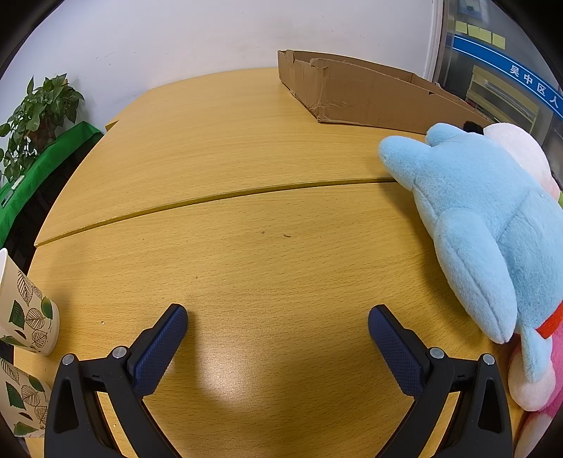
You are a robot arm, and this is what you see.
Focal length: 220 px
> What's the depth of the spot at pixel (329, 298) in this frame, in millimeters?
128 millimeters
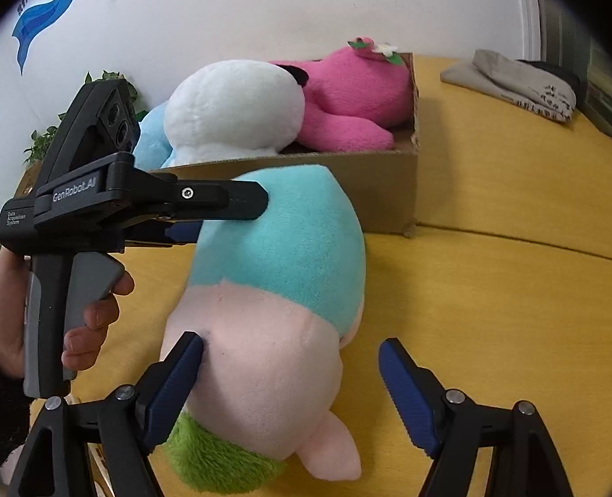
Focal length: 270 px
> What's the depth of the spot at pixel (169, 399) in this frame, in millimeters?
73 millimeters
